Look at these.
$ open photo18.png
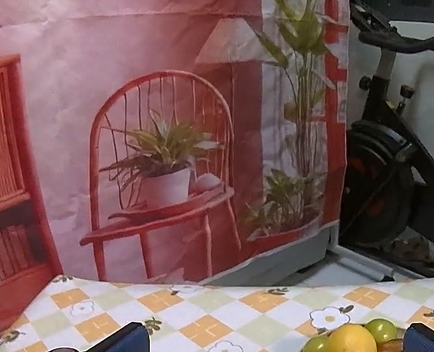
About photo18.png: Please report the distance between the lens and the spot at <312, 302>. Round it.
About 22 in

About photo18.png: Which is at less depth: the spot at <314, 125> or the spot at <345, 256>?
The spot at <314, 125>

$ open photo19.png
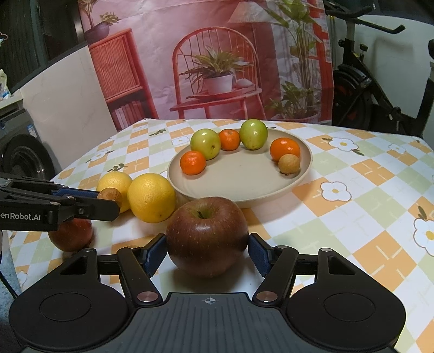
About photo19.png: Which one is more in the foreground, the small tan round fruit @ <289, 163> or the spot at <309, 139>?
The small tan round fruit @ <289, 163>

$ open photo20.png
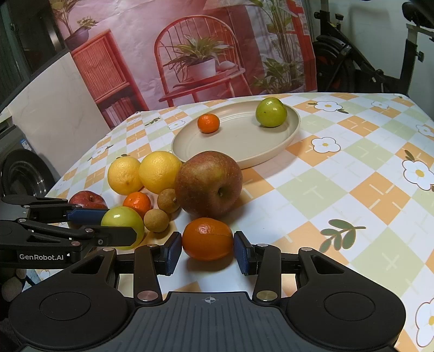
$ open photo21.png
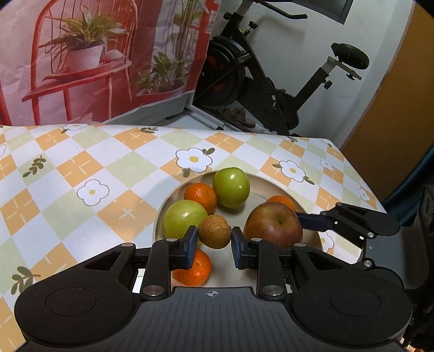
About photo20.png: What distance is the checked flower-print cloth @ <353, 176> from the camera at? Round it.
About 7 in

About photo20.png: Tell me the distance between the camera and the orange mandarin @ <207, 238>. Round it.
About 5 in

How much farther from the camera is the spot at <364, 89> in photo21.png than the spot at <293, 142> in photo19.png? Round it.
26 in

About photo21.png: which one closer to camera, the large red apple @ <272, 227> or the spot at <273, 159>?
The large red apple @ <272, 227>

